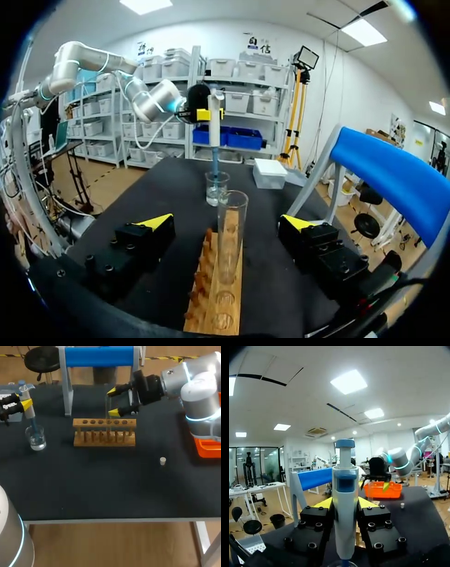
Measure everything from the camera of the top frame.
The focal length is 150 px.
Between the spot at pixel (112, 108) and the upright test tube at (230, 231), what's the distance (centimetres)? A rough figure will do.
255
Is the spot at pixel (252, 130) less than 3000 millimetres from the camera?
yes
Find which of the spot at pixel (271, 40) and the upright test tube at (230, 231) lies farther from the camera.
spot at pixel (271, 40)
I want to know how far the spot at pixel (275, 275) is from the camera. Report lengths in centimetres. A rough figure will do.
21
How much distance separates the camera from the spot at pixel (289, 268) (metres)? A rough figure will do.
0.22
